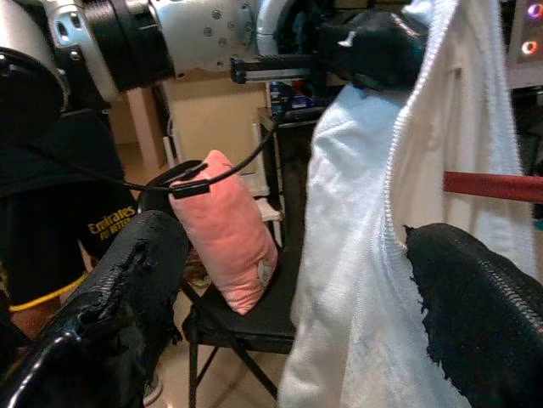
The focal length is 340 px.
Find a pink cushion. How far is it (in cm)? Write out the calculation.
Position in the image: (226, 229)
Opposite edges: (200, 258), (265, 223)
Apparent size = sqrt((265 - 200)^2 + (258 - 223)^2) = 74 px
True size ≈ 19.2 cm
Depth = focal length * true size / apparent size = 340 * 19.2 / 74 = 88.2 cm
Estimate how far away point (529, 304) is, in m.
0.06
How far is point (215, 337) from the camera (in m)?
0.81
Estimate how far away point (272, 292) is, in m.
0.87
